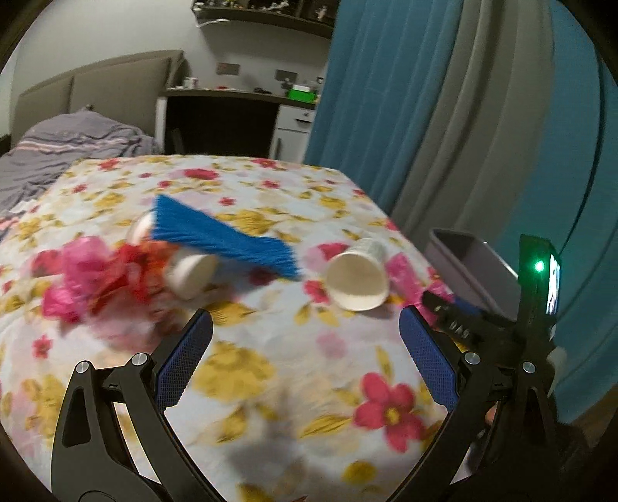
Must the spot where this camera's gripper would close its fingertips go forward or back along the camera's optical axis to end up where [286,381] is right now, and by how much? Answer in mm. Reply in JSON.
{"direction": "forward", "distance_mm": 37}

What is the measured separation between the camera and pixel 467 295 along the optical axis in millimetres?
292

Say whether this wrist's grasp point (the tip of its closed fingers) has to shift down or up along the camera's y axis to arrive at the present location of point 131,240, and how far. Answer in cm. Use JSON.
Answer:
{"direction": "up", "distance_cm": 4.0}

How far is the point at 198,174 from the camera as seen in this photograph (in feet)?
1.434

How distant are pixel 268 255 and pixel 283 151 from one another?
1.211 m

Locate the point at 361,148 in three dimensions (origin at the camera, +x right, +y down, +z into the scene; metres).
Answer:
(0.211, -0.371, 0.819)

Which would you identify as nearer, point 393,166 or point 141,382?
point 141,382

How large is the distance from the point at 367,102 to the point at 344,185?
46.4 cm

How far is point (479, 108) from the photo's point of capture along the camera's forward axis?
0.364m

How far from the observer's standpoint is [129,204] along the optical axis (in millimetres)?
300

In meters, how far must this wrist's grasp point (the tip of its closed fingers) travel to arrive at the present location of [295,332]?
0.091

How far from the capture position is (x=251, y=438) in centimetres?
12.2

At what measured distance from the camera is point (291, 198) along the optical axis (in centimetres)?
43.2

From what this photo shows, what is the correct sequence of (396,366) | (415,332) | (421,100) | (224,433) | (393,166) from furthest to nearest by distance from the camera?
(393,166) → (421,100) → (396,366) → (224,433) → (415,332)

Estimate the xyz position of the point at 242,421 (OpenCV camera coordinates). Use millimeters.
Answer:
(-46, 127, 131)

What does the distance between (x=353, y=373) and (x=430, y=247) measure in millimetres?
278

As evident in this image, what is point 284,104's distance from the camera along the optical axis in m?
1.146

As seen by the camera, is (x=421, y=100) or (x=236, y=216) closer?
(x=236, y=216)

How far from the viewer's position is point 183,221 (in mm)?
196

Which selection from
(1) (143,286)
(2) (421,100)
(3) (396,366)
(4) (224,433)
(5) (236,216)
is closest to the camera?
(4) (224,433)

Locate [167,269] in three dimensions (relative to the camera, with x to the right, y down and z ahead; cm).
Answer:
(-11.8, 2.0, 17.6)

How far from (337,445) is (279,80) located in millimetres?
1965

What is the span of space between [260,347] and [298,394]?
2.07 inches

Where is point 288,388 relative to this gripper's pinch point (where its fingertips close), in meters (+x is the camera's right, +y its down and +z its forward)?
(-0.014, 0.078, 0.033)

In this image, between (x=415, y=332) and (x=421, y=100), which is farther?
(x=421, y=100)

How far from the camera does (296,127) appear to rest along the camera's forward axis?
1242 mm

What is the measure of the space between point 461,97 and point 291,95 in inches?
51.98
